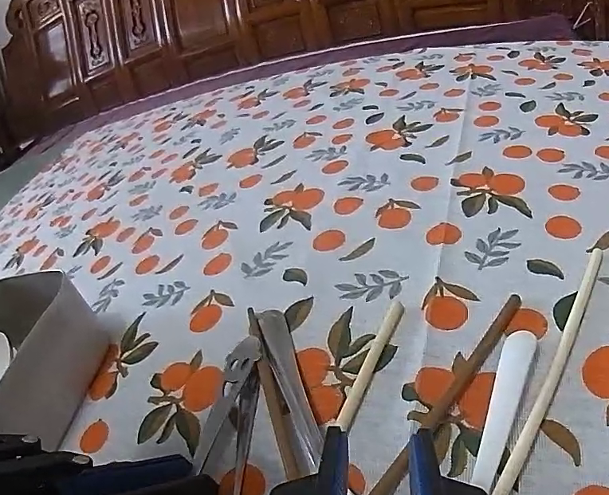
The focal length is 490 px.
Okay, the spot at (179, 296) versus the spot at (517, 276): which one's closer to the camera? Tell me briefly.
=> The spot at (517, 276).
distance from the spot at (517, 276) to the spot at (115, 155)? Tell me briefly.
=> Close to 57.3 cm.
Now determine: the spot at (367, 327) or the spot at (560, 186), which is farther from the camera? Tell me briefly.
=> the spot at (560, 186)
